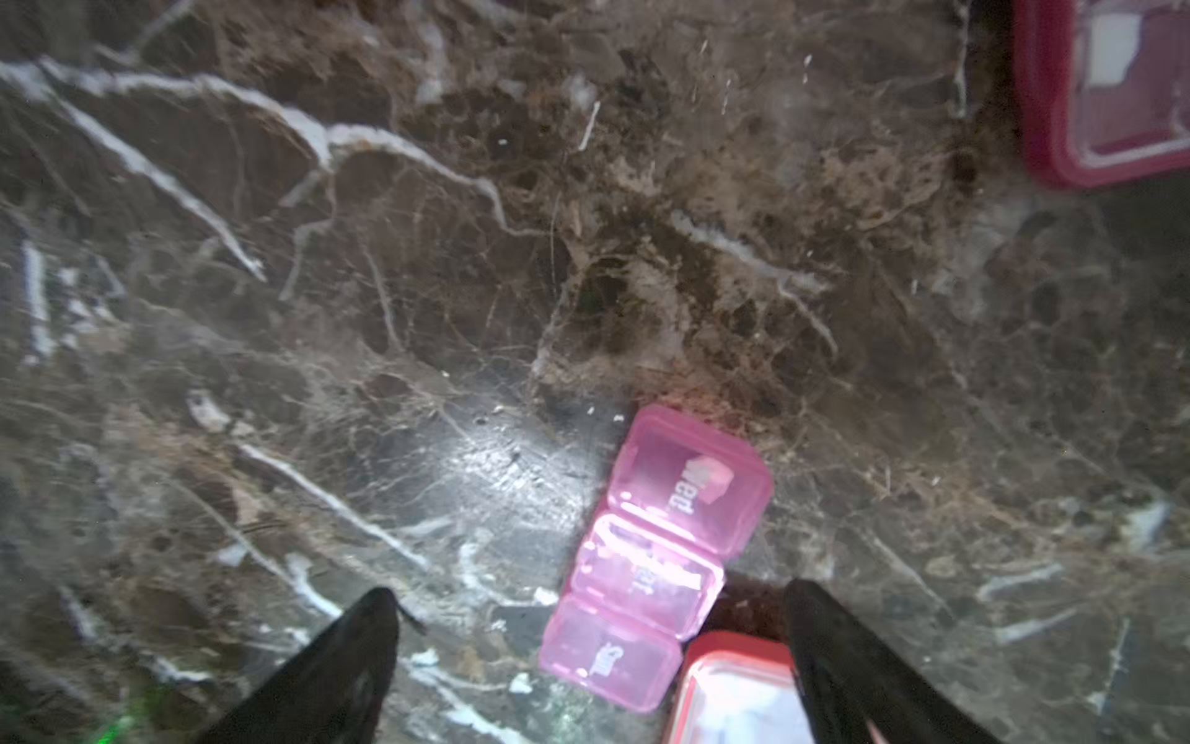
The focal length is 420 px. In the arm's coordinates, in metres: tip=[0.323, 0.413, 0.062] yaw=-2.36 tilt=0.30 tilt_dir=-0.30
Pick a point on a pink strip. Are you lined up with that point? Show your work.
Pink strip: at (656, 553)
Going straight down, the gripper lands at: (608, 537)
Error right in the picture ≈ 0.014 m
Error up in the picture ≈ -0.003 m
Picture right, in the arm's axes = (cos(yaw), sin(yaw)) = (cos(-2.36), sin(-2.36)) = (-0.710, -0.704)
Picture up, in the arm's axes = (-sin(yaw), cos(yaw)) = (0.704, -0.710)
Move = error right × picture right + error up × picture up = 0.014 × (-0.710, -0.704) + (-0.003) × (0.704, -0.710) = (-0.012, -0.008) m
Target = tip + move = (0.323, 0.413) + (-0.012, -0.008) = (0.311, 0.405) m
Length of the move = √((-0.012)² + (-0.008)²) = 0.014 m
Lined up (within 0.02 m)? 0.014 < 0.02, so yes
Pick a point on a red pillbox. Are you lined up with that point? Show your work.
Red pillbox: at (733, 690)
Going straight down, the gripper lands at: (608, 537)
Error right in the picture ≈ 0.040 m
Error up in the picture ≈ -0.049 m
Picture right, in the arm's axes = (cos(yaw), sin(yaw)) = (cos(-2.36), sin(-2.36)) = (-0.710, -0.704)
Picture up, in the arm's axes = (-sin(yaw), cos(yaw)) = (0.704, -0.710)
Move = error right × picture right + error up × picture up = 0.040 × (-0.710, -0.704) + (-0.049) × (0.704, -0.710) = (-0.063, 0.007) m
Target = tip + move = (0.323, 0.413) + (-0.063, 0.007) = (0.260, 0.420) m
Length of the move = √((-0.063)² + 0.007²) = 0.063 m
Lined up (within 0.02 m)? 0.063 ≥ 0.02, so no
